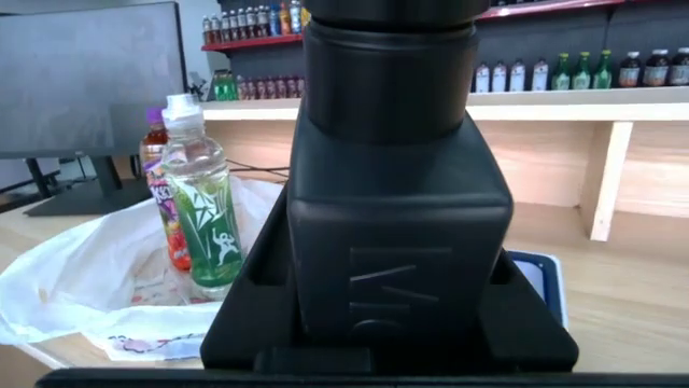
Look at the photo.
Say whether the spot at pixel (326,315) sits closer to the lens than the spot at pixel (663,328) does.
yes
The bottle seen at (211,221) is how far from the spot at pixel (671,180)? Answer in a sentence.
Measured point to point, the spot at pixel (671,180) and the bottle seen at (211,221) are 621 mm apart.
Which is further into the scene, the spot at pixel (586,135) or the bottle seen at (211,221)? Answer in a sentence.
Depth comparison of the spot at pixel (586,135) and the bottle seen at (211,221): the farther is the spot at pixel (586,135).
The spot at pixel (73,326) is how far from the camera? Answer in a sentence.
The camera is separated from the spot at pixel (73,326) by 339 mm.
